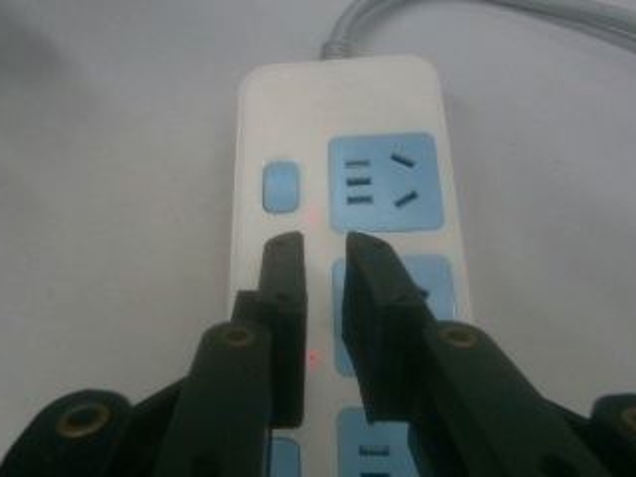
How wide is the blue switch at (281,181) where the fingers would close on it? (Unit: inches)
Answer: 0.5 inches
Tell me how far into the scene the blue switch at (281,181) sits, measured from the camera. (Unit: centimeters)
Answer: 13.9 centimeters
